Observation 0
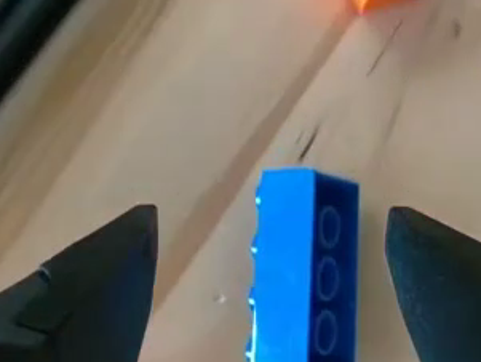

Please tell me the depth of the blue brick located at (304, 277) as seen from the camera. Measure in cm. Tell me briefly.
Roughly 15.2 cm.
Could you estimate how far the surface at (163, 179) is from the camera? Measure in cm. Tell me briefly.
19.2 cm, roughly.
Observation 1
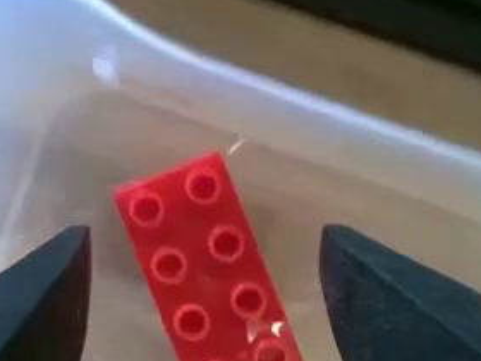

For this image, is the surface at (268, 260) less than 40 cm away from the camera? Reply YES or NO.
YES
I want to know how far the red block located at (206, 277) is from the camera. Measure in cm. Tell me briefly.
It's roughly 15.1 cm from the lens.
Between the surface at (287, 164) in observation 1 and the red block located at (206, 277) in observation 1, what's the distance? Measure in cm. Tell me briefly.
Looks like 4.7 cm.
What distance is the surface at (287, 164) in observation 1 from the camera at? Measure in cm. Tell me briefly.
The camera is 17.8 cm from the surface at (287, 164) in observation 1.
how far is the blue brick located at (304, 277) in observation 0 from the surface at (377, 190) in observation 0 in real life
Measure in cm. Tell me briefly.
Best guess: 5.4 cm.
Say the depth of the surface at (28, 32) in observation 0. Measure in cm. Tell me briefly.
About 18.9 cm from the camera.
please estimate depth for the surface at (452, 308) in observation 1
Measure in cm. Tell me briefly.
7.7 cm from the camera.
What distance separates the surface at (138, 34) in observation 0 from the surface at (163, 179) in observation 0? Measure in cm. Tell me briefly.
5.9 cm
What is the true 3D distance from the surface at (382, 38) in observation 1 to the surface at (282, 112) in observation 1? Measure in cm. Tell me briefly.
~3.9 cm
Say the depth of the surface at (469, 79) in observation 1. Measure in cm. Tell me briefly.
Close to 18.3 cm.
